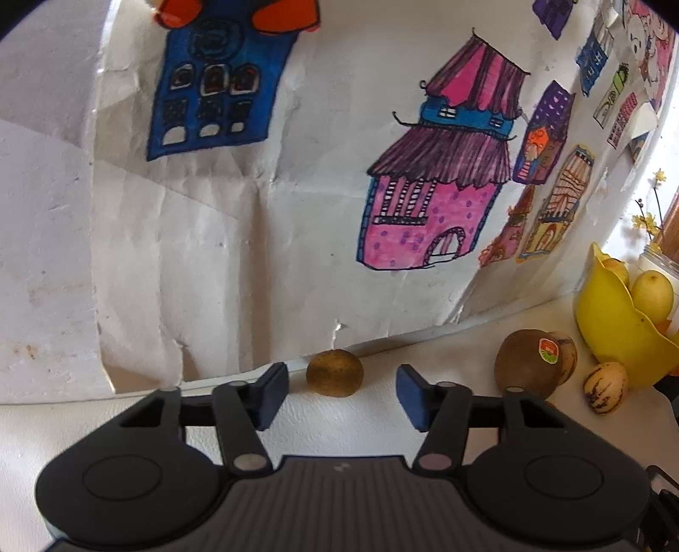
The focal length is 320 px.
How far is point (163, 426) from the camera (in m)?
0.07
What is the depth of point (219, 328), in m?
0.10
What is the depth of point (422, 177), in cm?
11.8
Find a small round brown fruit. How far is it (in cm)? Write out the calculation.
Position in the image: (335, 373)
Edge pixels: (305, 373), (364, 373)
Span in pixels = 364 − 305 = 59 px
Actual span ≈ 3.1 cm
Depth = focal length × actual span / span in pixels = 320 × 3.1 / 59 = 16.8 cm
